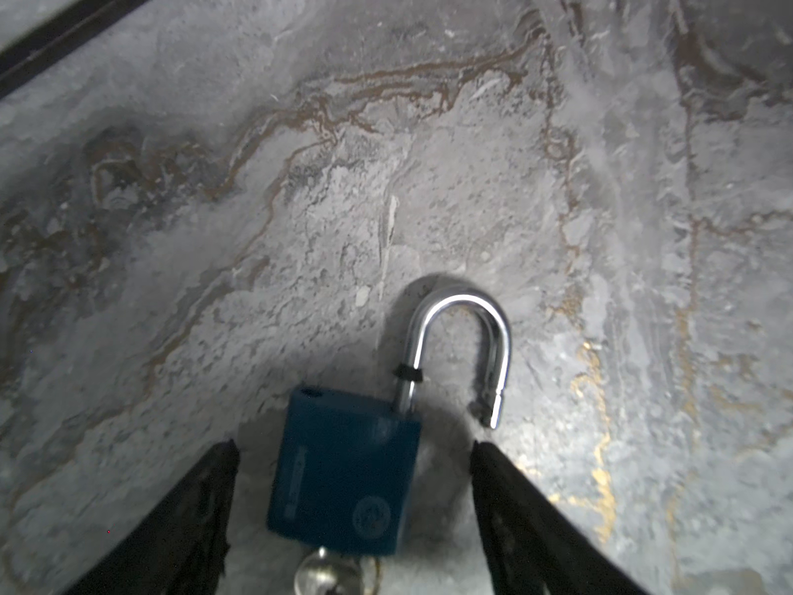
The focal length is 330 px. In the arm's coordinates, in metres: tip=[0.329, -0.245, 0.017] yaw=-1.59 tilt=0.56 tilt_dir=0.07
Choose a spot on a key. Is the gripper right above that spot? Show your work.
Key: pixel (325, 571)
Spot straight below the gripper: (352, 471)
Offset right in the image ≈ -0.008 m
Offset up in the image ≈ -0.031 m
Image right, in the arm's axes = (cos(yaw), sin(yaw)) = (cos(-1.59), sin(-1.59)) = (-0.019, -1.000)
Image up, in the arm's axes = (-sin(yaw), cos(yaw)) = (1.000, -0.019)
Move = offset right * image right + offset up * image up = -0.008 * (-0.019, -1.000) + (-0.031) * (1.000, -0.019) = (-0.031, 0.009) m
Goal = tip + move = (0.329, -0.245) + (-0.031, 0.009) = (0.298, -0.236) m
Distance to move = sqrt((-0.031)^2 + 0.009^2) = 0.032 m
Lined up (within 0.02 m)? 0.032 >= 0.02, so no
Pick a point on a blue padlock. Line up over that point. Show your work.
Blue padlock: pixel (344, 474)
Spot straight below the gripper: (352, 471)
Offset right in the image ≈ -0.002 m
Offset up in the image ≈ 0.002 m
Image right, in the arm's axes = (cos(yaw), sin(yaw)) = (cos(-1.59), sin(-1.59)) = (-0.019, -1.000)
Image up, in the arm's axes = (-sin(yaw), cos(yaw)) = (1.000, -0.019)
Move = offset right * image right + offset up * image up = -0.002 * (-0.019, -1.000) + 0.002 * (1.000, -0.019) = (0.002, 0.002) m
Goal = tip + move = (0.329, -0.245) + (0.002, 0.002) = (0.331, -0.243) m
Distance to move = sqrt(0.002^2 + 0.002^2) = 0.003 m
Lined up already (within 0.02 m)? 0.003 < 0.02, so yes
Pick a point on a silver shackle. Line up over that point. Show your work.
Silver shackle: pixel (457, 297)
Spot straight below the gripper: (352, 471)
Offset right in the image ≈ 0.031 m
Offset up in the image ≈ 0.046 m
Image right, in the arm's axes = (cos(yaw), sin(yaw)) = (cos(-1.59), sin(-1.59)) = (-0.019, -1.000)
Image up, in the arm's axes = (-sin(yaw), cos(yaw)) = (1.000, -0.019)
Move = offset right * image right + offset up * image up = 0.031 * (-0.019, -1.000) + 0.046 * (1.000, -0.019) = (0.045, -0.032) m
Goal = tip + move = (0.329, -0.245) + (0.045, -0.032) = (0.374, -0.277) m
Distance to move = sqrt(0.045^2 + (-0.032)^2) = 0.055 m
Lined up already (within 0.02 m)? 0.055 >= 0.02, so no
